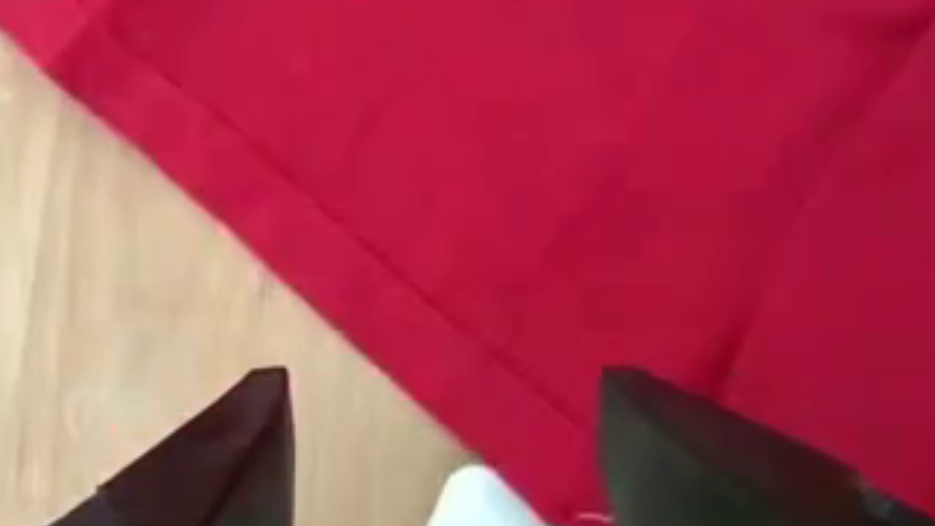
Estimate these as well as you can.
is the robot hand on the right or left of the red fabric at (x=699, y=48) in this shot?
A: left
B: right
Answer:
A
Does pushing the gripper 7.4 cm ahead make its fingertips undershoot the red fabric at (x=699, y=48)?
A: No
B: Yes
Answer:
A
